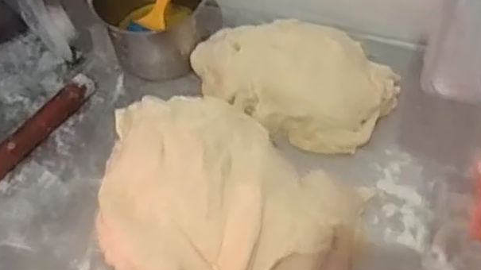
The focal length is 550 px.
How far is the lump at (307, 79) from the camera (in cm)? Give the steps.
Edges: (199, 43), (369, 140)
Physical span ≈ 26.9 cm
Apparent span = √((369 - 199)² + (140 - 43)²) = 196 px
Distance = focal length · physical span / apparent span = 550 · 26.9 / 196 = 75.5 cm
